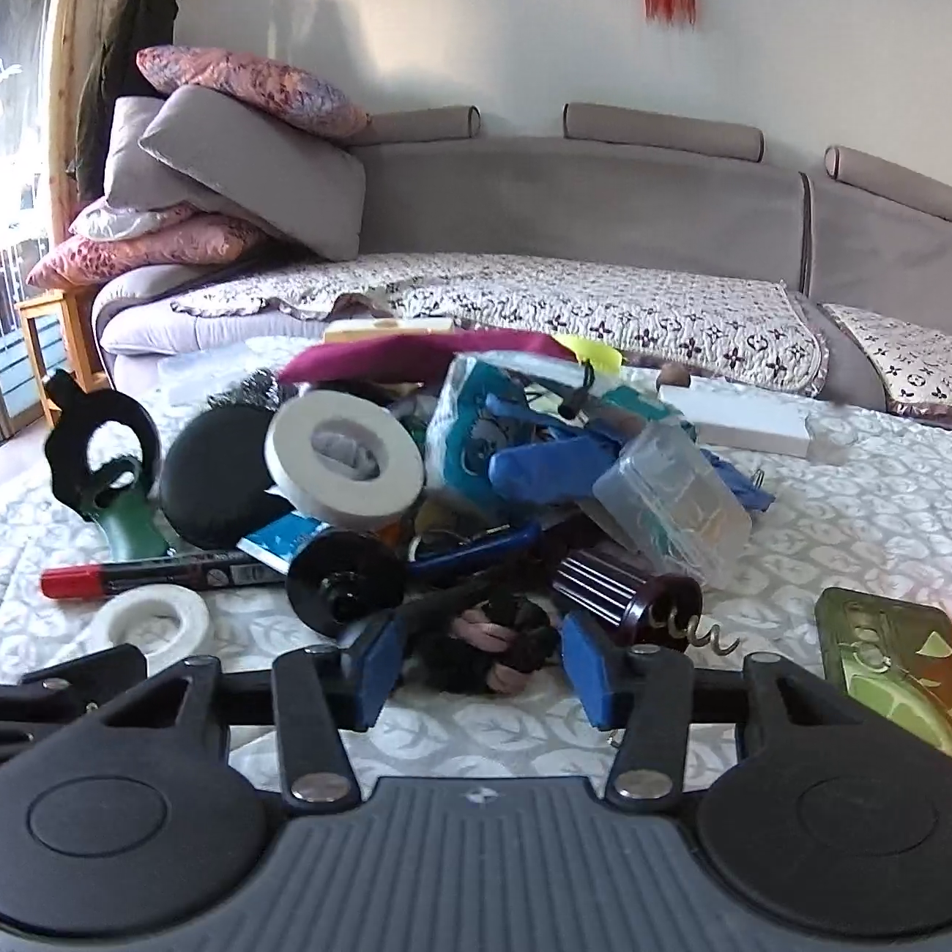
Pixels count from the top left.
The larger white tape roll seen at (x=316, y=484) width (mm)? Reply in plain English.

52 mm

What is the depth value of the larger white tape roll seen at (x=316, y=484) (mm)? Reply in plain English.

Looks like 153 mm.

